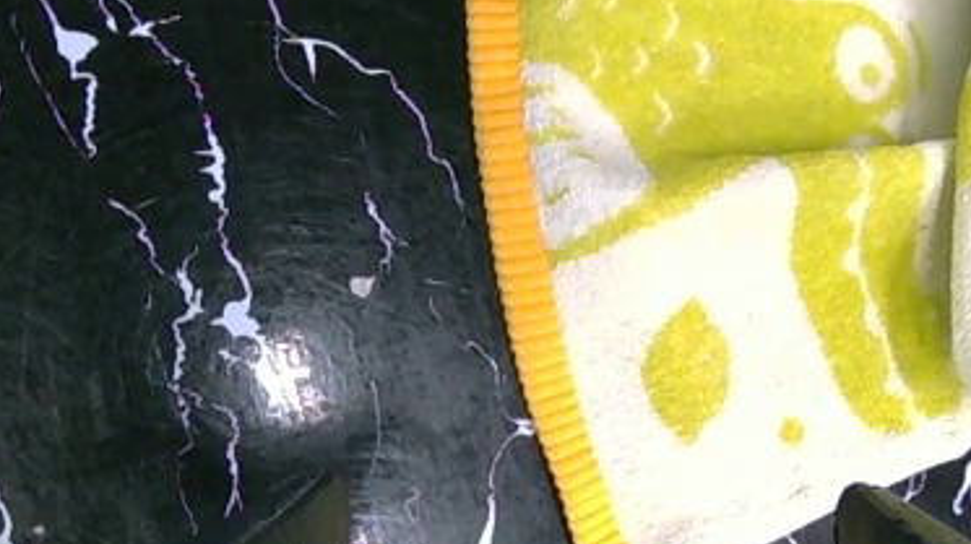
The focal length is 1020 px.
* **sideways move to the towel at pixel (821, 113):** 6.9 cm to the right
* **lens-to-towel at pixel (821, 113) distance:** 31.6 cm
